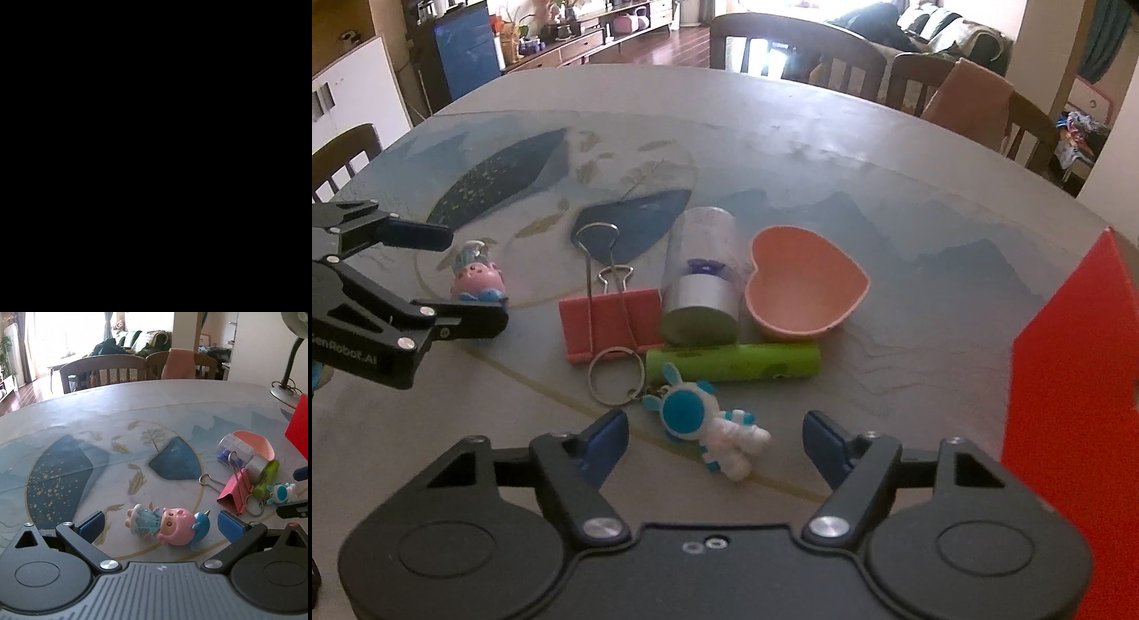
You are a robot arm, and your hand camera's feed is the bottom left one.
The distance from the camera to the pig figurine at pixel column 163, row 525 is 13.9cm.
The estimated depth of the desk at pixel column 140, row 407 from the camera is 34.3cm.
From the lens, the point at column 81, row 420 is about 30.5cm away.
